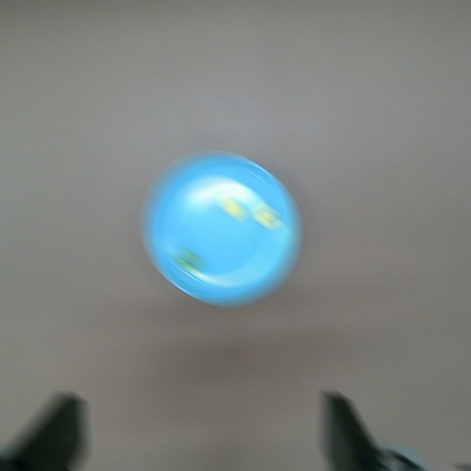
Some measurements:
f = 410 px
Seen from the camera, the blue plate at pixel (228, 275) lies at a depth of 22.6 inches.
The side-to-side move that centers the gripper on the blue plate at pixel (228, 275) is 0.2 inches to the right.
